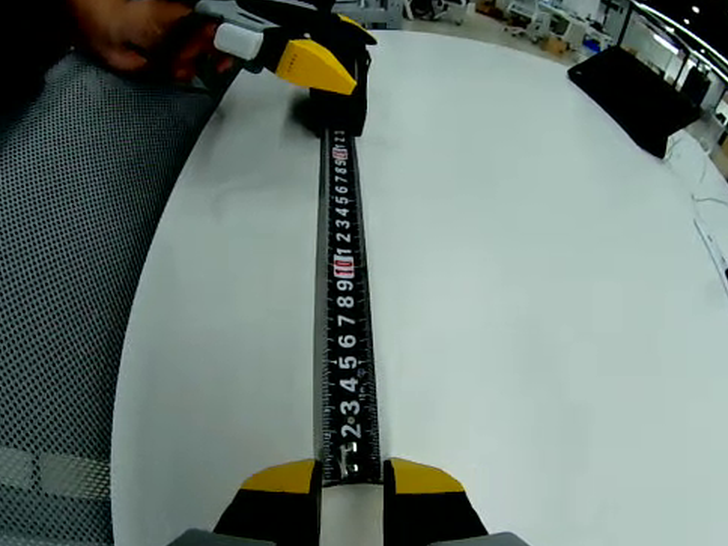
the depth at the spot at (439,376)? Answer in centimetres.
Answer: 14.5 cm
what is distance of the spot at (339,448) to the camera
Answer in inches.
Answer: 4.5 in
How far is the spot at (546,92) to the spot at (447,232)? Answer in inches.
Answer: 13.3 in
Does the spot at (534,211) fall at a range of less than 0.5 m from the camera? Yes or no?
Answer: yes
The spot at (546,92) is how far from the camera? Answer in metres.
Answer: 0.336 m
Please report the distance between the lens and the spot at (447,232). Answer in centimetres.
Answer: 19.1 cm
